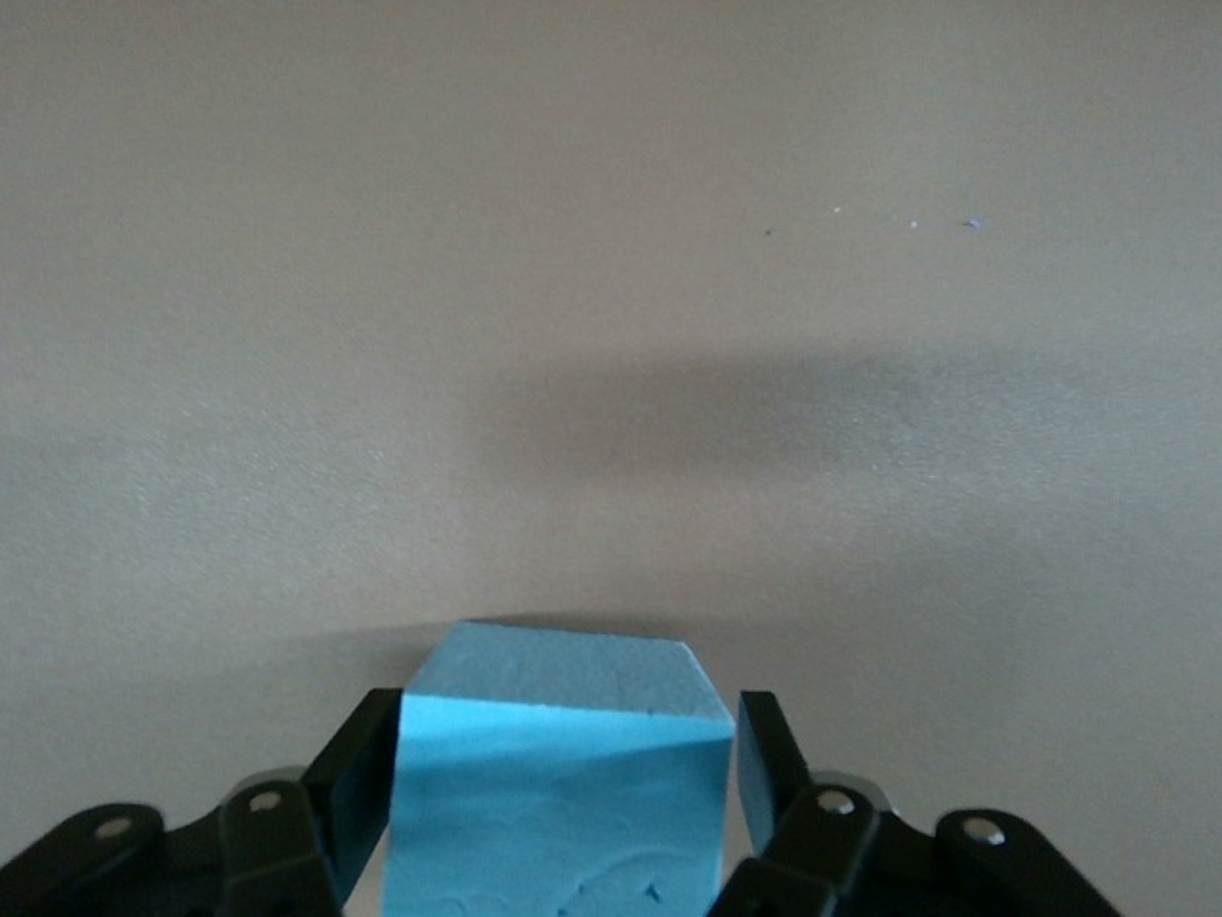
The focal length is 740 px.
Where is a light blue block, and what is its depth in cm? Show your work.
Pixel: (562, 765)
Opposite edges: (395, 766), (724, 796)
Apparent size = √((724 − 395)² + (796 − 766)²) = 330 px
Physical size ≈ 5.8 cm
Depth = focal length × physical size ÷ apparent size = 740 × 5.8 ÷ 330 = 13.0 cm
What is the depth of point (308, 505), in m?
0.185
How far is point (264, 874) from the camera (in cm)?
8.8
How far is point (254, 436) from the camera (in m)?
0.184
